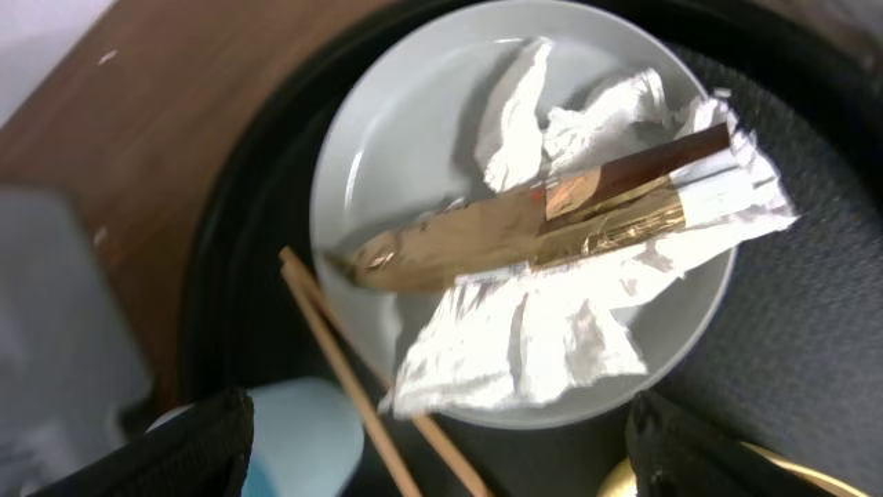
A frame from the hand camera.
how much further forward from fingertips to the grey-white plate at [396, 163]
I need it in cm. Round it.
16 cm
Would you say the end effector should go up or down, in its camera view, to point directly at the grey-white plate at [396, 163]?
up
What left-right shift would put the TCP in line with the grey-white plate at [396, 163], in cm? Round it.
left 2 cm
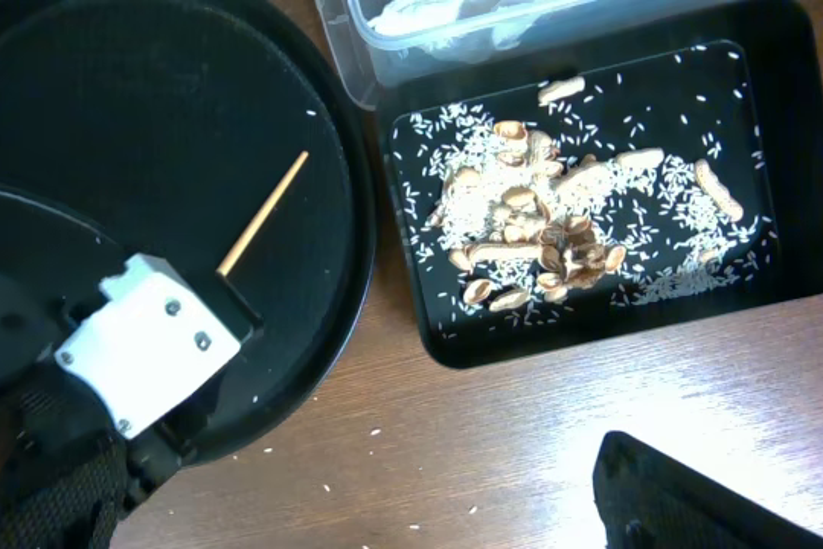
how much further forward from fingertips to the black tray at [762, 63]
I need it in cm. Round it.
29 cm
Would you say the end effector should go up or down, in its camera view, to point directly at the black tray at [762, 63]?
up
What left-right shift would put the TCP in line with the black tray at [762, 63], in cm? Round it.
right 27 cm
